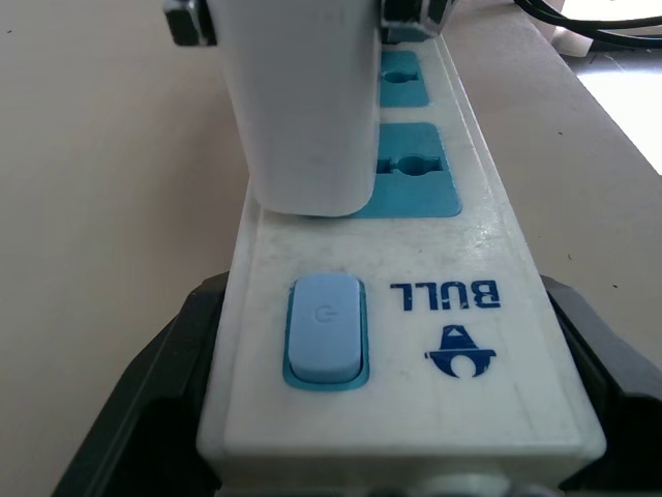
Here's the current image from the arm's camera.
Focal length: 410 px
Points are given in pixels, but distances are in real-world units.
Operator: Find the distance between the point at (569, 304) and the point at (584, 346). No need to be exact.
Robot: ~1 centimetre.
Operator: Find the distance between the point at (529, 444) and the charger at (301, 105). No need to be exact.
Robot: ~6 centimetres.
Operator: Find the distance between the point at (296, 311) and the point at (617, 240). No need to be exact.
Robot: ~11 centimetres.
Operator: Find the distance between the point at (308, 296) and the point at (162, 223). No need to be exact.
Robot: ~8 centimetres.
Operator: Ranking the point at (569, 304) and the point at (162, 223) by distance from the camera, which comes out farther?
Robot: The point at (162, 223).
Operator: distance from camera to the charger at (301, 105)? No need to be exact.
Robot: ~6 centimetres.
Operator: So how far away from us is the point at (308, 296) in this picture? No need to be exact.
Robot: ~7 centimetres.
